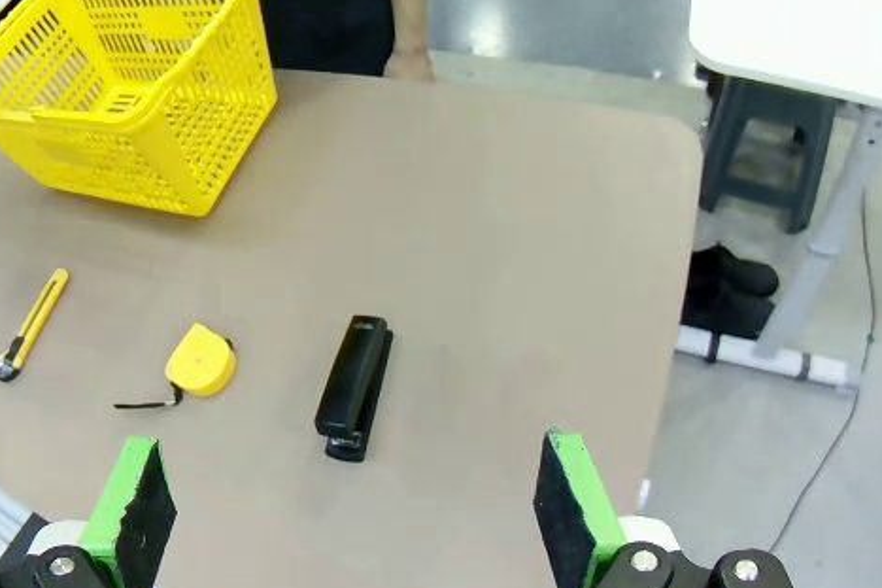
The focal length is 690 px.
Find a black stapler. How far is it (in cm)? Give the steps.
Location: (356, 379)
Opposite edges: (335, 459), (368, 317)
Apparent span = √((368 − 335)² + (459 − 317)²) = 146 px
Real span ≈ 11.9 cm
Depth = focal length × real span ÷ apparent span = 690 × 11.9 ÷ 146 = 56.2 cm
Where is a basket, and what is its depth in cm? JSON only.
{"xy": [150, 127], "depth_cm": 58.9}
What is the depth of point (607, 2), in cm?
219.2
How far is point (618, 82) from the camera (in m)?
1.969
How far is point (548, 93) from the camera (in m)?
2.002
